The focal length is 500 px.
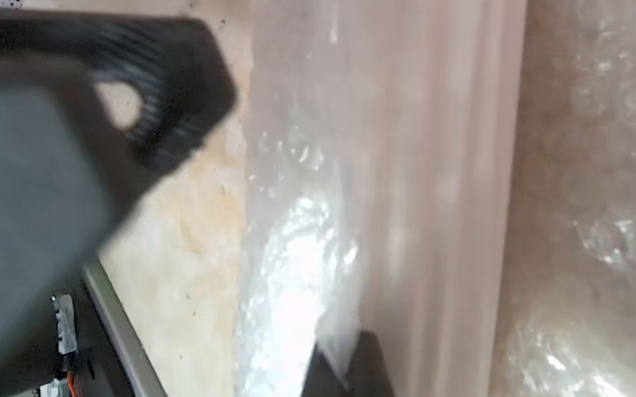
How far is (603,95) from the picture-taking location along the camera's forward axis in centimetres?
11.5

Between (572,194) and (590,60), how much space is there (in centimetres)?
3.1

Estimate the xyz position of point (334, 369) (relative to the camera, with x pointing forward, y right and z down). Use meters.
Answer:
(0.089, 0.003, 0.026)

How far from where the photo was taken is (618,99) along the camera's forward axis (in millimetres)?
112

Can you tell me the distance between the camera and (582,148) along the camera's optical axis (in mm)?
120

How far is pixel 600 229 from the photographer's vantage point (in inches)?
4.74

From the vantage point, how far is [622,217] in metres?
0.117

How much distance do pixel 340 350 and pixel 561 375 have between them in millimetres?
71

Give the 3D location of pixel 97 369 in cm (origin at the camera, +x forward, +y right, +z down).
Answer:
(33.7, -13.5, 9.4)

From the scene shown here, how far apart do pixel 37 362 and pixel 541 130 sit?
355mm

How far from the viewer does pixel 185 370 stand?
278mm

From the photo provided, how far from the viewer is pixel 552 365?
0.134 meters

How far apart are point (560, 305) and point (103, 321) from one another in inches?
11.61

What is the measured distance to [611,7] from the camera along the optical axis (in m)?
0.110

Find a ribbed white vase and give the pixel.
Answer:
(439,6)

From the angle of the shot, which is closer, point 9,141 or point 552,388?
point 9,141
